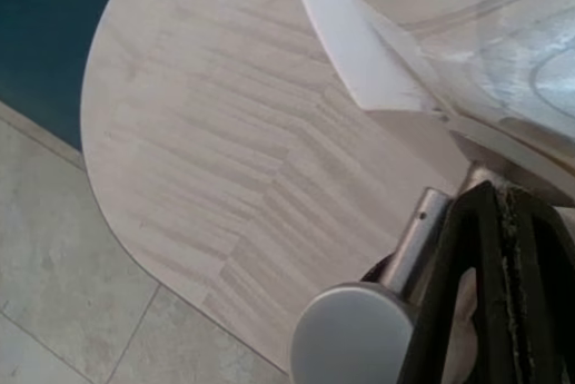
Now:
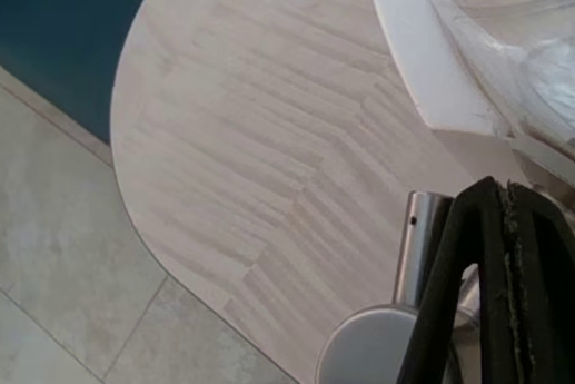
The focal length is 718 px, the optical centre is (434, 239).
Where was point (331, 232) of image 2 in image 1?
[302, 221]
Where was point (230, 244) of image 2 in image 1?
[205, 240]
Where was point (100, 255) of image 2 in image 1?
[92, 267]
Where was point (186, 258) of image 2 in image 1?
[163, 257]
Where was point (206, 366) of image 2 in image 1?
[205, 369]
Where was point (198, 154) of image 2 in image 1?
[168, 155]
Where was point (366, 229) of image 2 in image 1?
[334, 216]
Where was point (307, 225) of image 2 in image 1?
[278, 216]
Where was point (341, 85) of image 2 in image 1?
[302, 77]
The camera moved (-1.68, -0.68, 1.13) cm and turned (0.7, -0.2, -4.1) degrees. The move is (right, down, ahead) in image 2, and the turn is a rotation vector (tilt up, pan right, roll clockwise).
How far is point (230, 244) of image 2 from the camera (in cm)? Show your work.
Match in image 1: (205, 240)
Lens distortion: small
Without the rotation = (205, 240) rotated by (-0.7, 0.2, 4.1) degrees = (208, 232)
Shift in x = 208 - 230 = -22 px
Pixels from centre = 208 - 434 = -226 px
Depth = (focal length * move right - pixels from centre * move ahead) / shift = (718 * (-1.68) - (-226) * 1.13) / (-22) = (-1206.24 - (-255.38)) / (-22) = -950.86 / (-22) = 43.2 cm
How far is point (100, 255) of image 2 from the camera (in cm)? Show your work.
Match in image 1: (92, 267)
Lens distortion: small
Without the rotation = (92, 267) rotated by (-0.7, 0.2, 4.1) degrees = (94, 251)
Shift in x = 94 - 100 = -6 px, too small to triangulate
Estimated depth: about 140.3 cm
